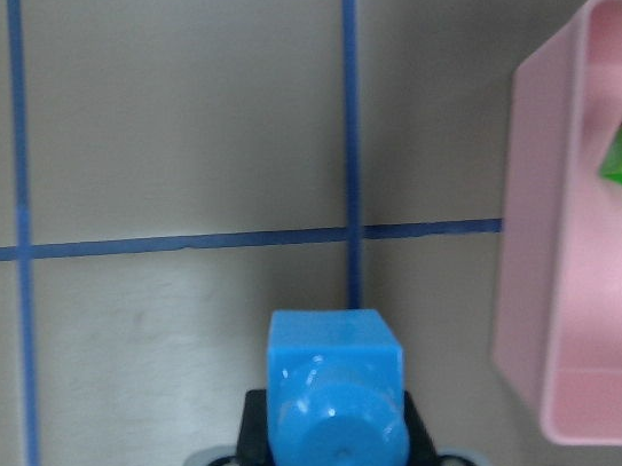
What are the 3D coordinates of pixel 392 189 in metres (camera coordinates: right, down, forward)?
(0.057, -0.030, 0.370)

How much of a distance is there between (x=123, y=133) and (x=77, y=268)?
100 millimetres

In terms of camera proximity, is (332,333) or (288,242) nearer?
(332,333)

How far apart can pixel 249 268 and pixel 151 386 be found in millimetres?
111

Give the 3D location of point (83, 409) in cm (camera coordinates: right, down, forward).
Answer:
(-16.4, 12.7, 37.8)

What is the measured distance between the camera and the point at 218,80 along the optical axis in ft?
1.198

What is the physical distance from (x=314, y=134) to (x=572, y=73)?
0.539ft

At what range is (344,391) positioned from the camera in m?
0.131

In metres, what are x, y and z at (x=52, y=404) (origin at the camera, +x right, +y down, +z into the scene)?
(-0.186, 0.123, 0.376)

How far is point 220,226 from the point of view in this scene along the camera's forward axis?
0.372 m

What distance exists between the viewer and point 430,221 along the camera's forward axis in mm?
374

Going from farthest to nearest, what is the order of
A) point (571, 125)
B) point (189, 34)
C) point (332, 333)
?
point (189, 34) > point (571, 125) > point (332, 333)

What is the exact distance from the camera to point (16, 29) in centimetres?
35.1

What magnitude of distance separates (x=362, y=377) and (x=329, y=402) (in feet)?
0.047

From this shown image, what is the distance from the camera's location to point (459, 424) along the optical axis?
1.273 ft

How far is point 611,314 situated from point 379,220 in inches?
6.88

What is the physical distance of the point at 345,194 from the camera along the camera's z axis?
1.213 feet

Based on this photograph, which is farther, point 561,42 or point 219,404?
point 219,404

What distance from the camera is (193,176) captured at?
0.370 meters

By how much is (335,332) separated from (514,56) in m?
0.291

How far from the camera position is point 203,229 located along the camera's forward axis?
14.65 inches

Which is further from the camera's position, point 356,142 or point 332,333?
point 356,142

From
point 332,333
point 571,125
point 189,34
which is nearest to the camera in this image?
point 332,333
